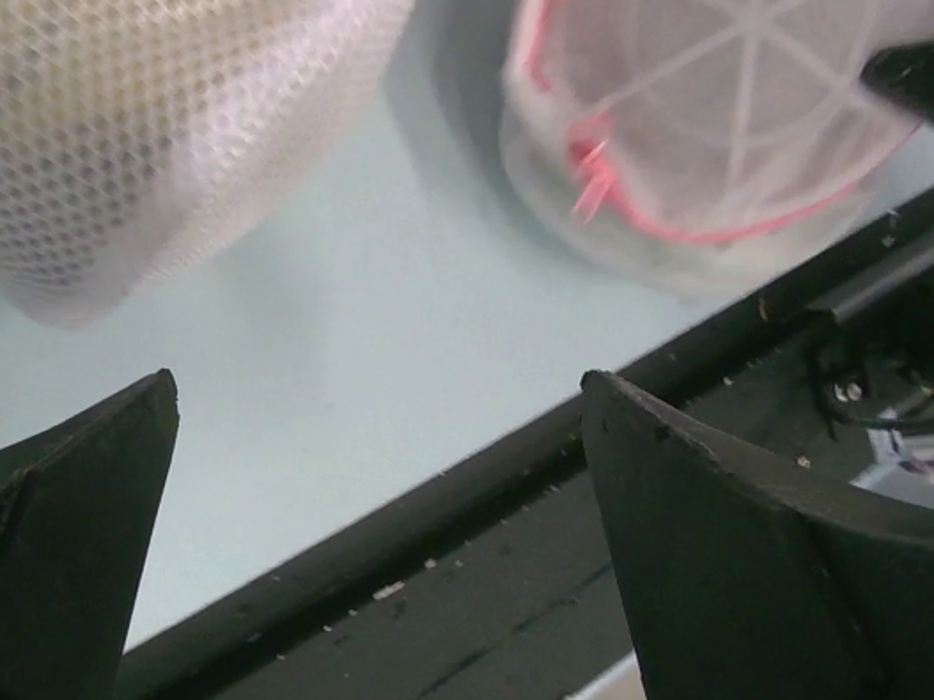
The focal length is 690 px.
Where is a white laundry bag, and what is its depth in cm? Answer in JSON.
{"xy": [699, 137], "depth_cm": 26.8}
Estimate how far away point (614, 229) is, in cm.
29.2
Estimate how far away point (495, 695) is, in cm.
36.2
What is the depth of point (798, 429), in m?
0.436
